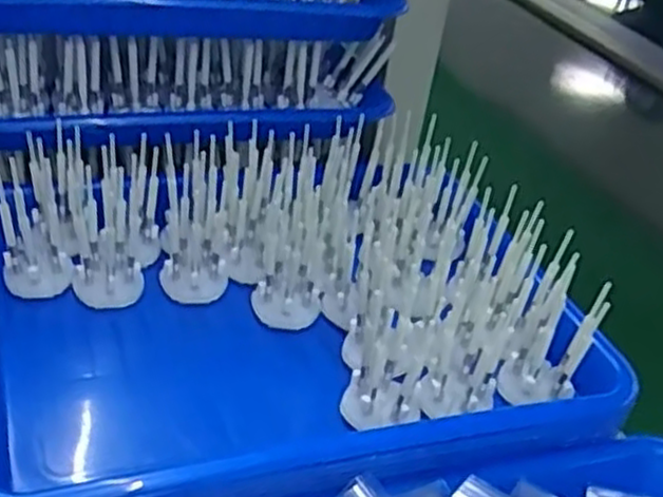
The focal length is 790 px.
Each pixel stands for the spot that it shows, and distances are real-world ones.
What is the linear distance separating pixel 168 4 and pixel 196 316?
0.18 meters

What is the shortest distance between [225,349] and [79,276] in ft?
0.30

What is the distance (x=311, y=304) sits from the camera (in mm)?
451

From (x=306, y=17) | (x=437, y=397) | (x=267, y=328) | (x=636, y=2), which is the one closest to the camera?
(x=437, y=397)

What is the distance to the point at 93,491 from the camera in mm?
310

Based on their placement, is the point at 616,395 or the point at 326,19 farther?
the point at 326,19

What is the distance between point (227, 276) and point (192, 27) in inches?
6.07

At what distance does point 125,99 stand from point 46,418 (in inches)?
9.43

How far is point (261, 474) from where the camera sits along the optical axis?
0.33 m

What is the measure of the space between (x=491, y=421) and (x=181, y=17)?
0.29 m

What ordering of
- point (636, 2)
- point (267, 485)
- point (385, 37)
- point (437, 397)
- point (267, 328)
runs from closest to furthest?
1. point (267, 485)
2. point (437, 397)
3. point (267, 328)
4. point (385, 37)
5. point (636, 2)

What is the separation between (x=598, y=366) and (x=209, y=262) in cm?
21.8

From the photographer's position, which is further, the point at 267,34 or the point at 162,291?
the point at 267,34

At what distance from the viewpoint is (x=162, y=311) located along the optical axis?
446 mm

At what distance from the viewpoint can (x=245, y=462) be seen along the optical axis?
0.33 metres

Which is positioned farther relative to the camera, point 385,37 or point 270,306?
point 385,37

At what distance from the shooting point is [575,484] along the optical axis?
1.289 ft

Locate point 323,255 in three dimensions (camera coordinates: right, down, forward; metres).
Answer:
(-0.005, 0.005, 0.470)

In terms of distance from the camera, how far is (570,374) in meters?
0.41

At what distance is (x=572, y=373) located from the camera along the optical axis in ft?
1.35

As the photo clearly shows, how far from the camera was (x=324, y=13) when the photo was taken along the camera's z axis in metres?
0.49

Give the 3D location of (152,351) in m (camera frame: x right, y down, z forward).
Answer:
(-0.099, 0.057, 0.425)

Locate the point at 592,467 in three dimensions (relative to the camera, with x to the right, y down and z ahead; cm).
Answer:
(13.0, 11.0, 39.8)
